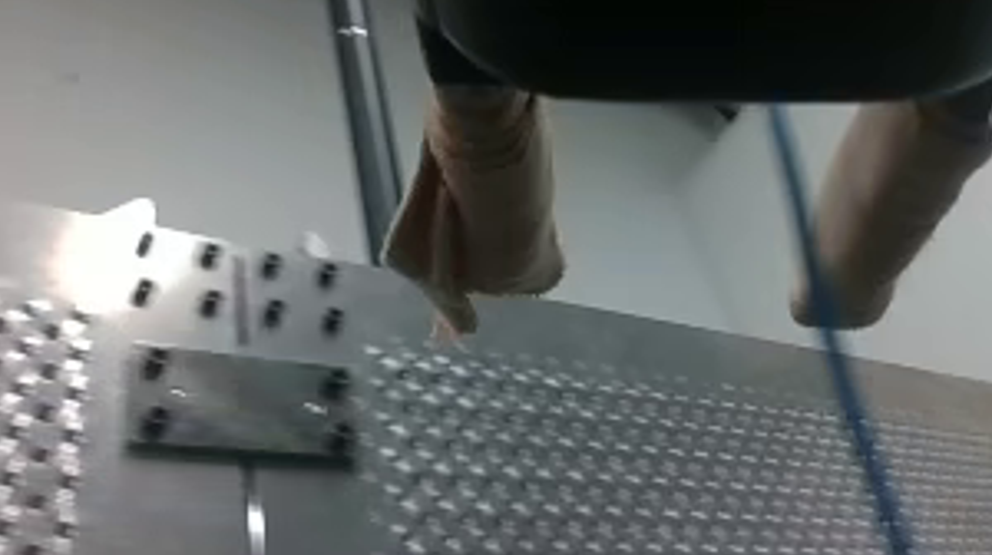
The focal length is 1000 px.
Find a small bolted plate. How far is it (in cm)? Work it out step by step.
Location: (216, 404)
Edge pixels: (128, 395), (352, 413)
Size in pixels = √((352 − 128)² + (413 − 395)²) = 225 px
Actual size ≈ 9.8 cm
Distance from the camera = focal length × actual size / size in pixels = 1000 × 9.8 / 225 = 43.6 cm
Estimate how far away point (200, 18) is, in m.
1.69
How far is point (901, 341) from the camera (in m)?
1.55
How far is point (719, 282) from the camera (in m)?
1.99
